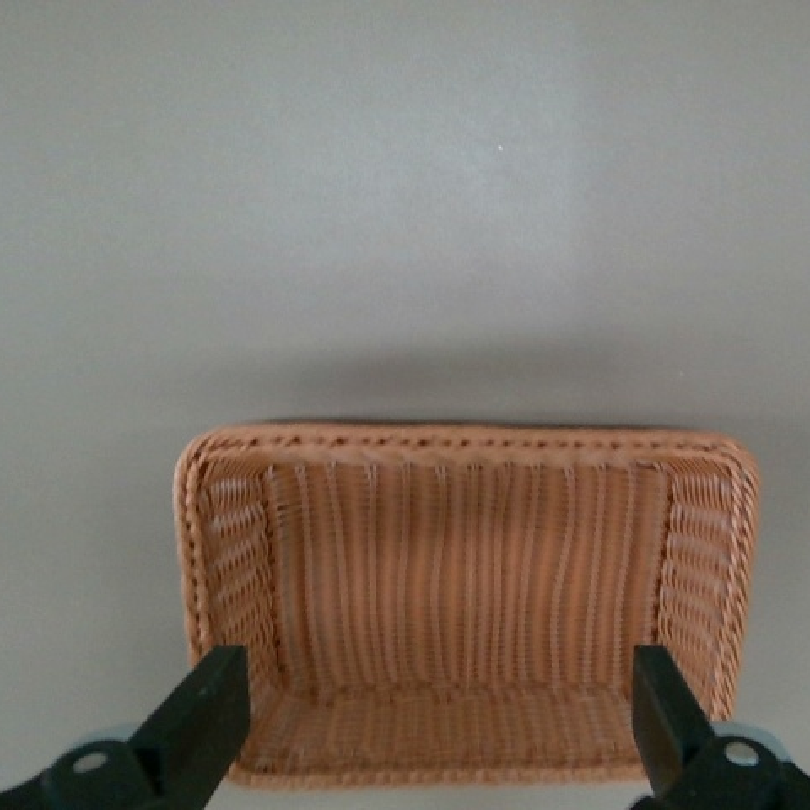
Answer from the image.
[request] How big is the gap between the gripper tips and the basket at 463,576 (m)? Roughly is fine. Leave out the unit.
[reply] 0.29
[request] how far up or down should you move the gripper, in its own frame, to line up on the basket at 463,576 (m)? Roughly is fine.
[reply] 0.08 down
